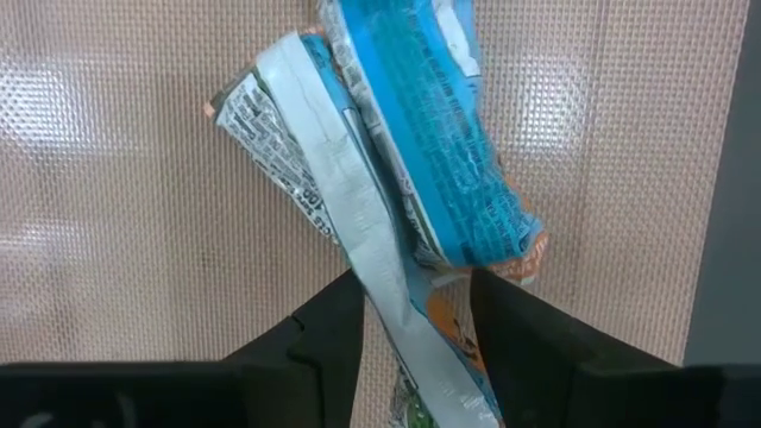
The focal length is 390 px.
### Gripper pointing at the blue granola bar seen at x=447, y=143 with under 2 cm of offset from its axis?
no

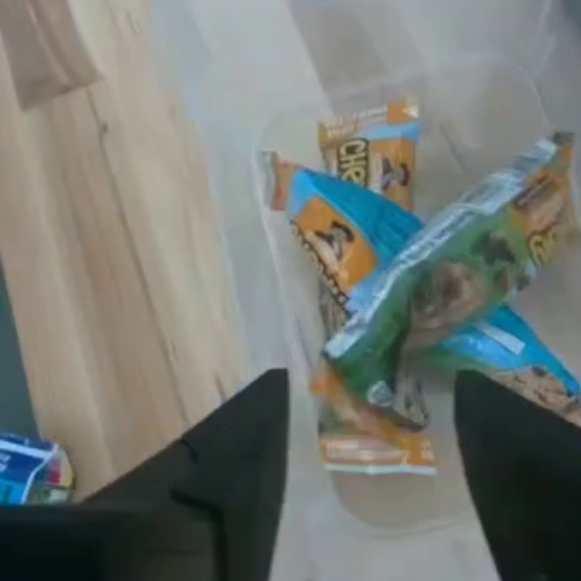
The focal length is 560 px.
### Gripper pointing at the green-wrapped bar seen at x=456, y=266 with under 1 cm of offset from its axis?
no

